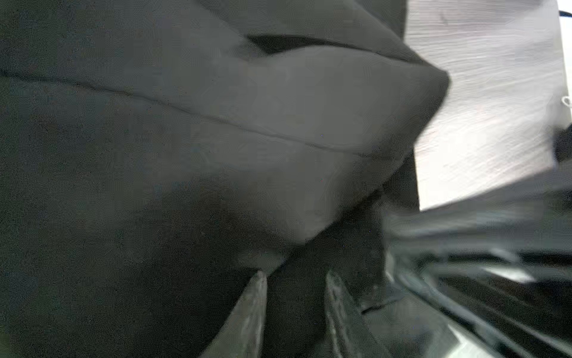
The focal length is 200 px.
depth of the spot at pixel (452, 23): 191 mm
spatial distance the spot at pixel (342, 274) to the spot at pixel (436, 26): 216 mm
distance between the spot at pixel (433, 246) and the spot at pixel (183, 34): 131 mm
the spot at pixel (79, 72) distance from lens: 81 mm
